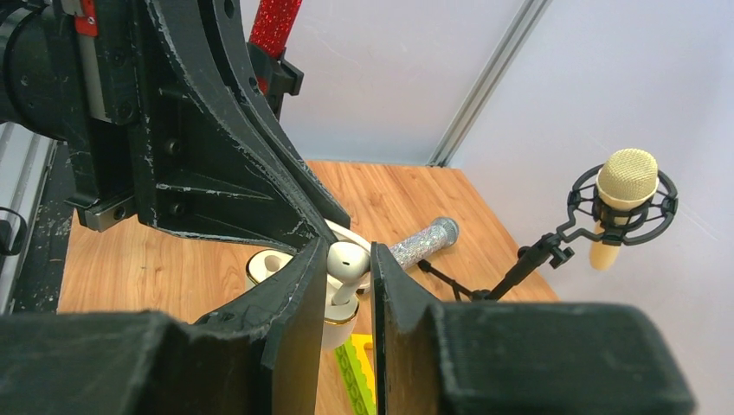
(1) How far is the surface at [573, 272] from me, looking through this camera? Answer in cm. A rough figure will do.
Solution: About 63 cm.
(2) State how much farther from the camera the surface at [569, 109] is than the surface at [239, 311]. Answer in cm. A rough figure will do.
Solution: About 56 cm.
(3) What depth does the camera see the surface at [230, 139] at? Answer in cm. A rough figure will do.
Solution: About 14 cm.
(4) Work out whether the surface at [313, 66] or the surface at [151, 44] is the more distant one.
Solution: The surface at [313, 66].
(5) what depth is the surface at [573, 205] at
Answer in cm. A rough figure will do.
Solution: About 41 cm.
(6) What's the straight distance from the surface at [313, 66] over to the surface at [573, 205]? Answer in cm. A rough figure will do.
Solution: About 44 cm.
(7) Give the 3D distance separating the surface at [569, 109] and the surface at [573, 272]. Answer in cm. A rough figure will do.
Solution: About 28 cm.
